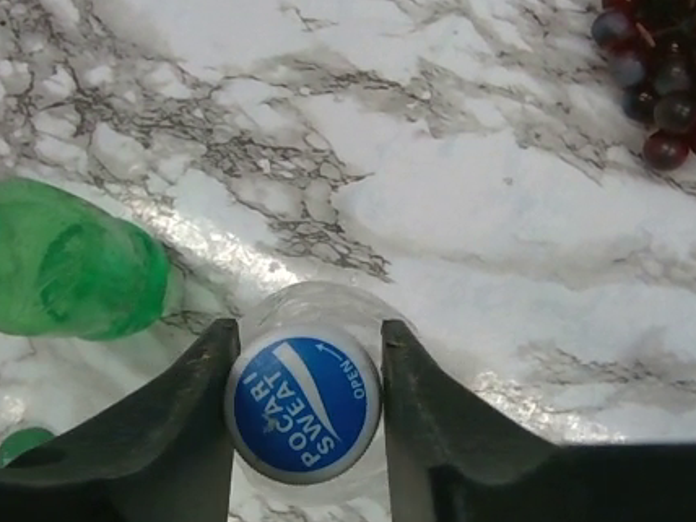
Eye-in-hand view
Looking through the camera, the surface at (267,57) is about 0.36 m away.
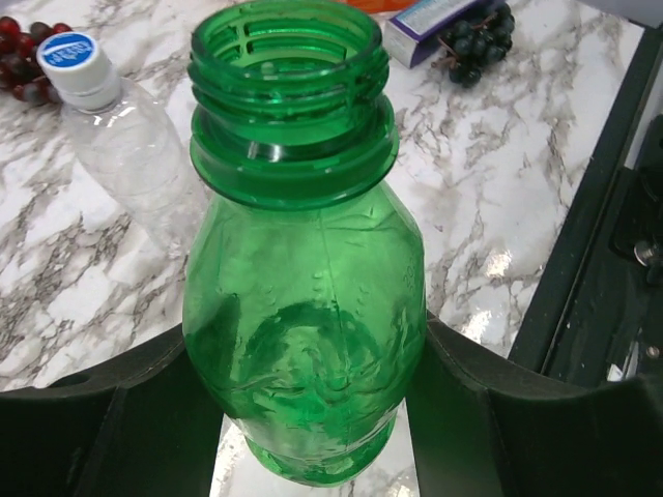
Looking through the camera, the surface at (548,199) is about 0.43 m away.
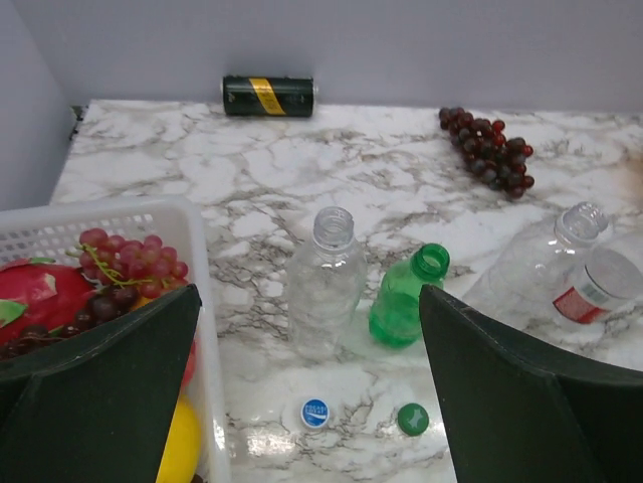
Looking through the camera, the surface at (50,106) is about 0.59 m away.
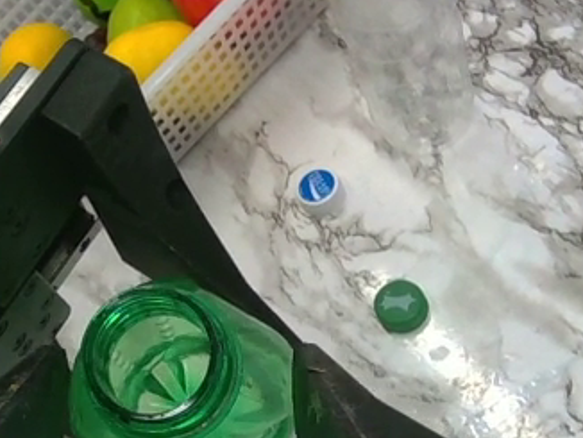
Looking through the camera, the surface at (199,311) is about 0.13 m away.
